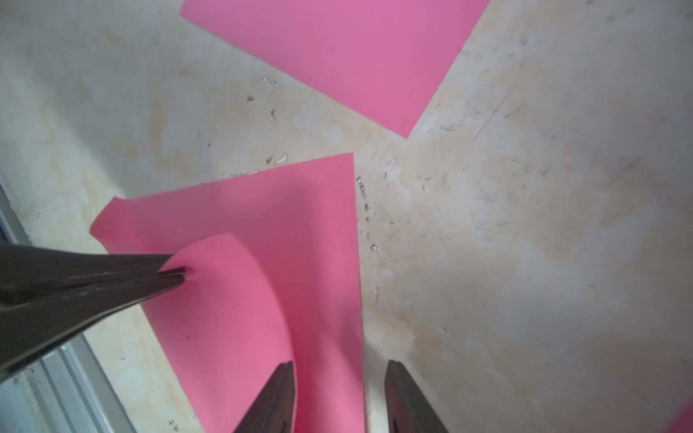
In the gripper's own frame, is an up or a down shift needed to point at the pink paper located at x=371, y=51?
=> up
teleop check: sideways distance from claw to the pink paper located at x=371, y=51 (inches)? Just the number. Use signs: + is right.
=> 0.5
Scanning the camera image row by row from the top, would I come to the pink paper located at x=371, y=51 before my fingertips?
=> yes
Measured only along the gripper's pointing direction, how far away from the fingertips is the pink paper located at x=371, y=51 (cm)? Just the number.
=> 7.7
